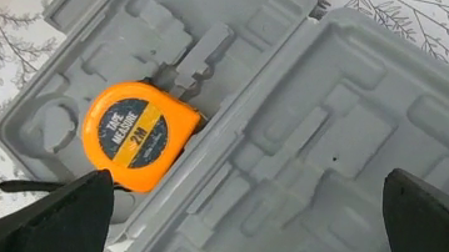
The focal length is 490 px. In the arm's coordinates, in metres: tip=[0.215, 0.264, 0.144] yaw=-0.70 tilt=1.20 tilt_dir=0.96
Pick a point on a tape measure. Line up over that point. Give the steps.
Tape measure: pixel (136, 127)
Where the gripper would land: (302, 224)
Offset right in the image ≈ -0.088 m
Offset up in the image ≈ 0.054 m
Image right, in the arm's axes = (cos(yaw), sin(yaw)) = (cos(-0.70), sin(-0.70)) = (0.765, -0.644)
Image up, in the arm's axes = (-sin(yaw), cos(yaw)) = (0.644, 0.765)
Move = offset right * image right + offset up * image up = -0.088 * (0.765, -0.644) + 0.054 * (0.644, 0.765) = (-0.033, 0.098) m
Target = tip + move = (0.215, 0.264) + (-0.033, 0.098) = (0.182, 0.362) m
Length of the move = sqrt((-0.033)^2 + 0.098^2) = 0.103 m
Lined up before moving (within 0.02 m)? 0.103 >= 0.02, so no
